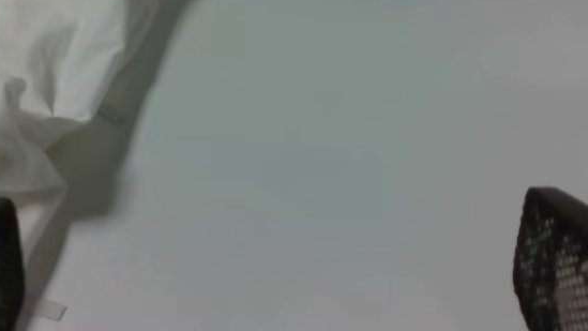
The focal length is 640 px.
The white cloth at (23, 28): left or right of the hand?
Left
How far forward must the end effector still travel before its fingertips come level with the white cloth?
Around 32.4 centimeters
